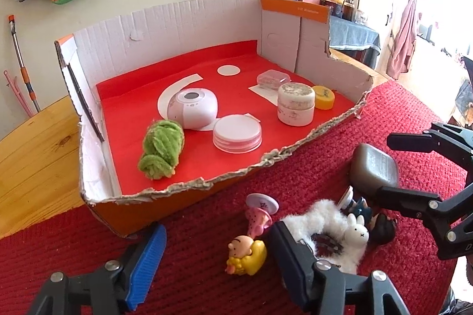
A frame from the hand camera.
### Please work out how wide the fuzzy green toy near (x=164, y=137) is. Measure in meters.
Approximately 0.025 m.

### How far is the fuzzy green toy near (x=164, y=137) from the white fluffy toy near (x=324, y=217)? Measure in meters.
Approximately 0.112 m.

